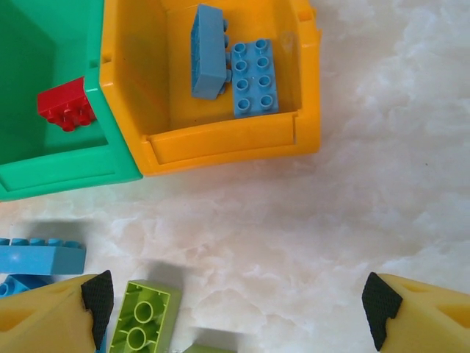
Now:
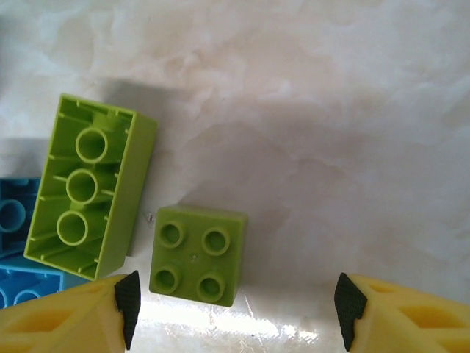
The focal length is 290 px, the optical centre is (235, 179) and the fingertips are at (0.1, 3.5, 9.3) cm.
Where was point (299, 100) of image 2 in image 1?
[265, 276]
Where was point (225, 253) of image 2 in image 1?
out of view
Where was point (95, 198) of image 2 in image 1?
[144, 346]
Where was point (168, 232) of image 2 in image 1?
out of view
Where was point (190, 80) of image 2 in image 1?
[201, 262]
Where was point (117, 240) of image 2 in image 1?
out of view
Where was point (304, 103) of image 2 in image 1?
[269, 278]
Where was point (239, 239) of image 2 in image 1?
out of view
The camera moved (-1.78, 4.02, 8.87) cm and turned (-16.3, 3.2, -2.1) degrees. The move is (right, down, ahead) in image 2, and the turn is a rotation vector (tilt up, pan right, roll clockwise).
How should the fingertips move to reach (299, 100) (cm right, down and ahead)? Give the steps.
Match in image 1: (265, 276)
Lens distortion: small
With the camera's turn undone = (265, 276) rotated by (16.3, -3.2, 2.1) degrees = (246, 191)
Disparity in y = 191 - 100 = 91 px
Pixels from centre = 191 - 179 = 12 px
Depth = (focal length * move down - pixels from centre * move ahead) / disparity = (290 * 4.02 - 12 * 8.87) / 91 = (1165.8 - 106.44) / 91 = 1059.36 / 91 = 11.6 cm
Right of the camera = (x - centre x) * depth / focal length = (299 - 235) * 11.6 / 290 = 2.6 cm
Down from the camera = (y - centre y) * depth / focal length = (100 - 179) * 11.6 / 290 = -3.2 cm
Offset = (right, down, depth) - fingertips = (2.6, -3.2, 11.6) - (0.1, 3.5, 9.3) = (2.5, -6.7, 2.3) cm
If I closed now, would that point be between the fingertips? no
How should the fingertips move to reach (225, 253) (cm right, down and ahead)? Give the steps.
Match in image 1: out of view, so can't triangulate
Estimated depth: about 10.0 cm
Right of the camera = (x - centre x) * depth / focal length = (225 - 235) * 10.0 / 290 = -0.3 cm
Down from the camera = (y - centre y) * depth / focal length = (253 - 179) * 10.0 / 290 = 2.6 cm
Offset = (right, down, depth) - fingertips = (-0.3, 2.6, 10.0) - (0.1, 3.5, 9.3) = (-0.4, -0.9, 0.7) cm
If I closed now, would that point be between the fingertips? maybe
